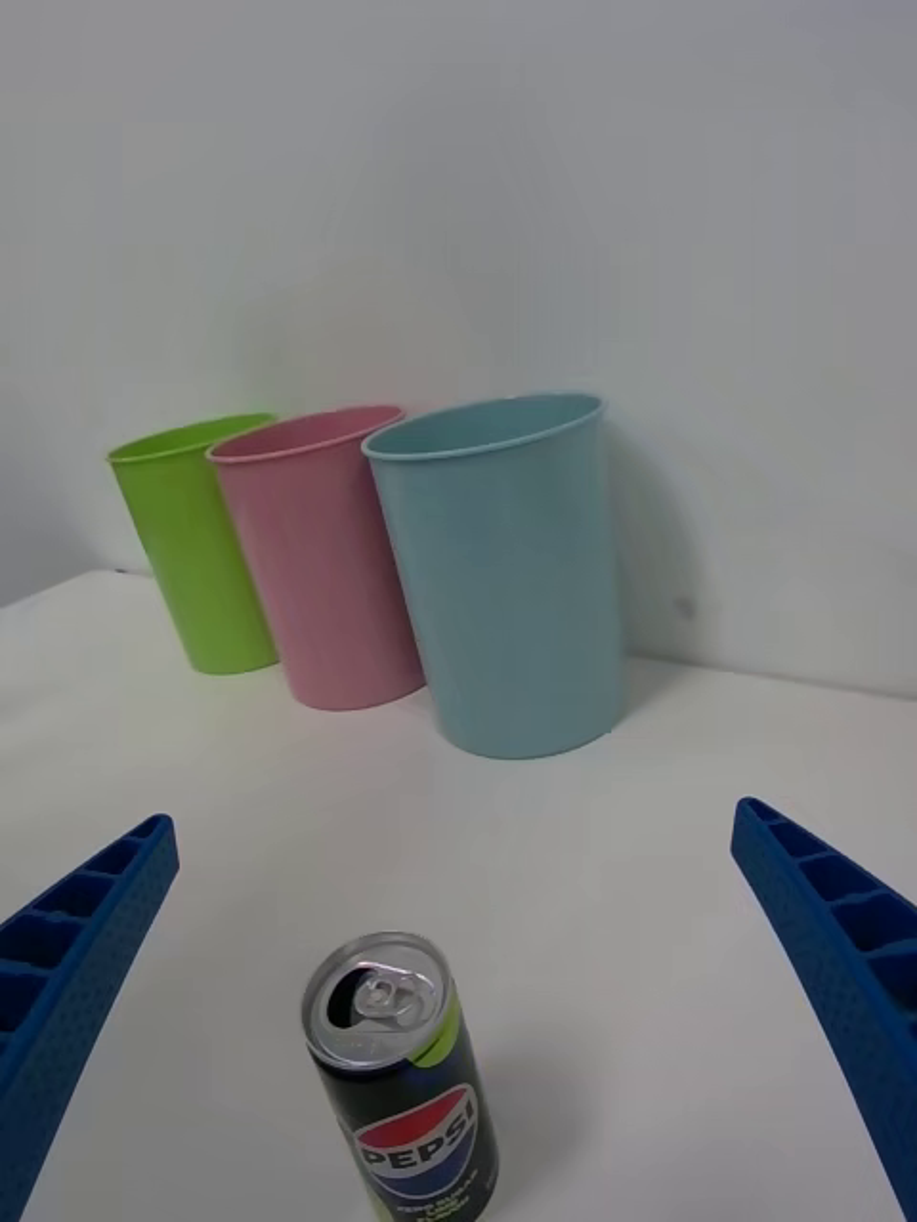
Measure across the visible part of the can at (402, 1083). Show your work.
Real span ≈ 5.2 cm
Opposite edges: (329, 1103), (477, 1063)
Span in pixels = √((477 − 329)² + (1103 − 1063)²) = 153 px
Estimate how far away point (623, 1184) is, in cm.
27.5
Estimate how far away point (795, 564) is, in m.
0.52
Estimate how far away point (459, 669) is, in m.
0.51
